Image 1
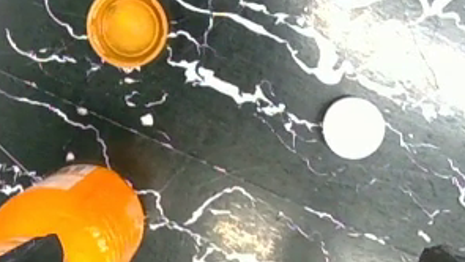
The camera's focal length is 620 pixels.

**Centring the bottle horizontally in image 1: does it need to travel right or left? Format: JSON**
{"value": "right"}

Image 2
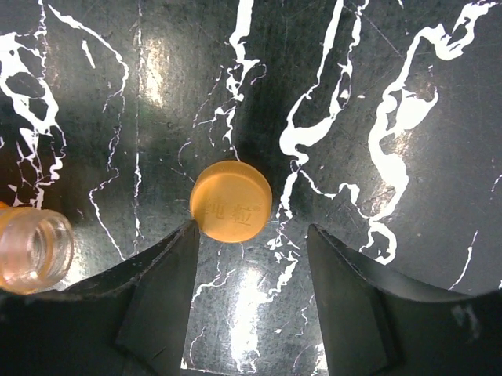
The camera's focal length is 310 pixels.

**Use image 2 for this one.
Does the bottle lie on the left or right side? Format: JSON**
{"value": "left"}

